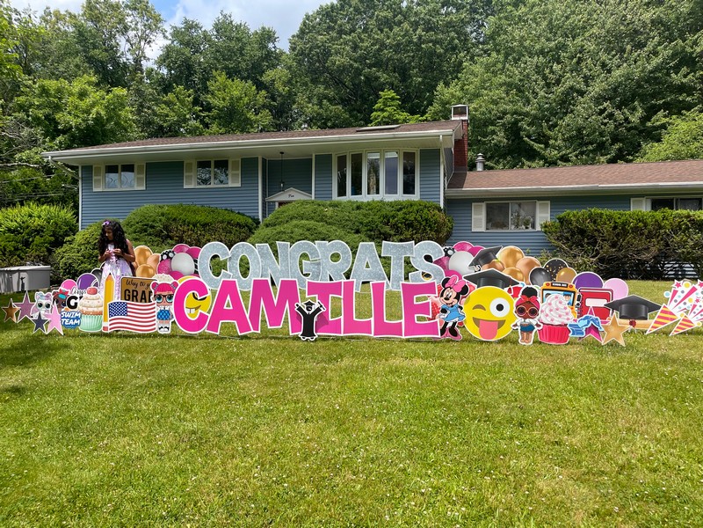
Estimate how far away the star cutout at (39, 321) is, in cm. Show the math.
Opposite edges: (39, 312), (38, 331)
Physical size: about 26.2 cm
Apparent size = sqrt((39 - 38)^2 + (331 - 312)^2) = 19 px
Focal length: about 440 px
Depth = focal length * physical size / apparent size = 440 * 26.2 / 19 = 606.7 cm
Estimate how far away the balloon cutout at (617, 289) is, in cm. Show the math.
Opposite edges: (602, 287), (628, 287)
Physical size: about 31.4 cm
Apparent size = 628 - 602 = 26 px
Depth = focal length * physical size / apparent size = 440 * 31.4 / 26 = 531.4 cm
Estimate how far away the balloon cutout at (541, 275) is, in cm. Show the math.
Opposite edges: (529, 277), (551, 277)
Physical size: about 32.8 cm
Apparent size = 551 - 529 = 22 px
Depth = focal length * physical size / apparent size = 440 * 32.8 / 22 = 656.0 cm
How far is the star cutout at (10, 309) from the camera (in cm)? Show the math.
Opposite edges: (12, 299), (12, 321)
Physical size: about 32.8 cm
Apparent size = 321 - 299 = 22 px
Depth = focal length * physical size / apparent size = 440 * 32.8 / 22 = 656.0 cm
